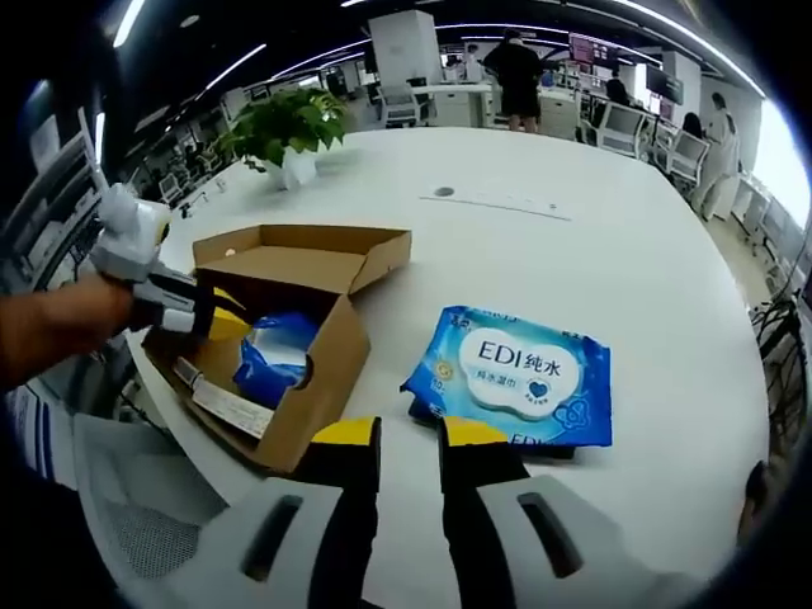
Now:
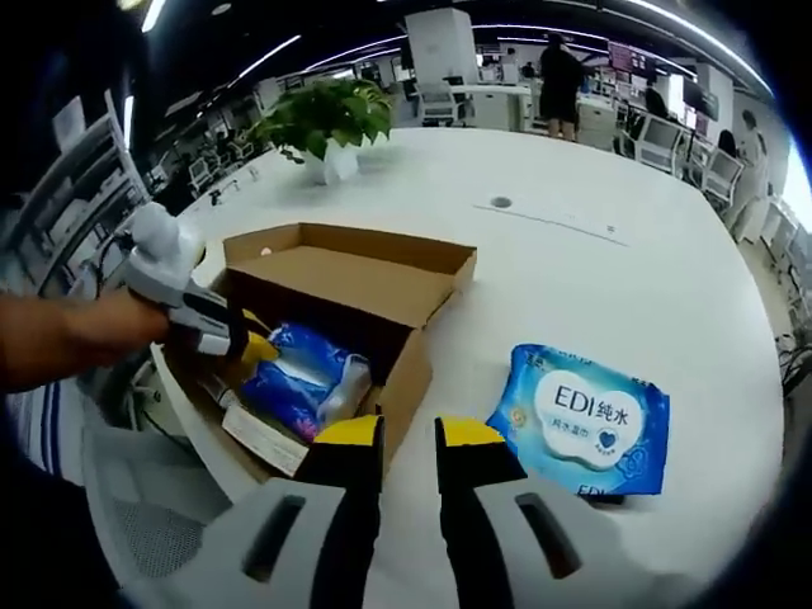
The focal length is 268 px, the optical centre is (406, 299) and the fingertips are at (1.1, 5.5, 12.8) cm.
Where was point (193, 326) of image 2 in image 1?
[157, 302]
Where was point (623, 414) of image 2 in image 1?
[555, 365]
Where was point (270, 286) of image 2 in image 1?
[235, 277]
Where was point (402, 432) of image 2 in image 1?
[343, 392]
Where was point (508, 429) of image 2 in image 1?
[432, 381]
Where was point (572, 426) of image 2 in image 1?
[498, 377]
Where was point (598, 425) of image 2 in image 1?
[526, 376]
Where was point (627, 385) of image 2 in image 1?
[560, 339]
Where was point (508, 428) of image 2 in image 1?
[432, 380]
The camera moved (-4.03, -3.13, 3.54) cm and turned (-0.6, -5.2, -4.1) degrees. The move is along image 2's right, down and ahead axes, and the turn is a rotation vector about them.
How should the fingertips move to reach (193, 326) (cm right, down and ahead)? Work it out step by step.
Match in image 1: (157, 302)
Lens distortion: too large to triangulate
Estimated depth ≈ 18.2 cm
Right of the camera ≈ -19.0 cm
Down from the camera ≈ 2.4 cm
Offset = (right, down, depth) - fingertips = (-19.0, 2.4, 18.2) - (1.1, 5.5, 12.8) = (-20.1, -3.1, 5.4) cm
Between the fingers? no
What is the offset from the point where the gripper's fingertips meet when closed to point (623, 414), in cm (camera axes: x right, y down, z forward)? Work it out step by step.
Match in image 1: (555, 365)
Lens distortion: too large to triangulate
Estimated depth ≈ 15.4 cm
Right of the camera ≈ 18.3 cm
Down from the camera ≈ 9.7 cm
Offset = (right, down, depth) - fingertips = (18.3, 9.7, 15.4) - (1.1, 5.5, 12.8) = (17.2, 4.2, 2.6) cm
Between the fingers? no
